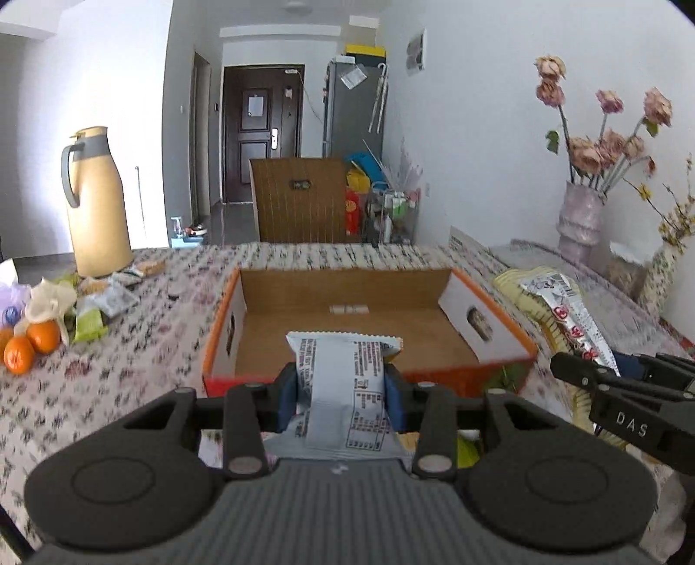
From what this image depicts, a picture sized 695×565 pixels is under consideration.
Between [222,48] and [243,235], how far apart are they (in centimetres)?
297.1

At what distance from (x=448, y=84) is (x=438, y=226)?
2.842 ft

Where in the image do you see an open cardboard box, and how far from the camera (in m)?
(348, 322), 0.455 m

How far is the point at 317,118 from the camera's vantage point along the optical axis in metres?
4.176

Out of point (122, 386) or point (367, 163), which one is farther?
point (367, 163)

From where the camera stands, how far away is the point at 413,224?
2.192 metres

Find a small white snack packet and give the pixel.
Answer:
[343, 383]

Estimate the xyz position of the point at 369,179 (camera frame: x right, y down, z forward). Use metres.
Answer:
(0.230, -0.929, 2.594)

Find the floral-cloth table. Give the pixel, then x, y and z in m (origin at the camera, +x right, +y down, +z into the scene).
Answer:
(130,391), at (-0.232, 0.111, 0.291)

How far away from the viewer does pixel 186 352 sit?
36.7 centimetres

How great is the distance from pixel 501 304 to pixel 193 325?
1.660 ft

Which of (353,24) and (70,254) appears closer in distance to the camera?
(70,254)

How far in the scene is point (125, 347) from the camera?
1.168 feet

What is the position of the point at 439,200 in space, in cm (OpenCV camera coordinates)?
(57.6, -53.6, 181.0)

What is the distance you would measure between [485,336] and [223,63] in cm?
489.7

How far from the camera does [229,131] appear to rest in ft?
13.333

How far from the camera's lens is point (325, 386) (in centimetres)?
12.6

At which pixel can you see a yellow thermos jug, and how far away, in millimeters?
(96, 204), 483 millimeters

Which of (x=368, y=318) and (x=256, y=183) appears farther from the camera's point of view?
(x=256, y=183)

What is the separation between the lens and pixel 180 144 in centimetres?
265.3

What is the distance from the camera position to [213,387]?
0.782 ft
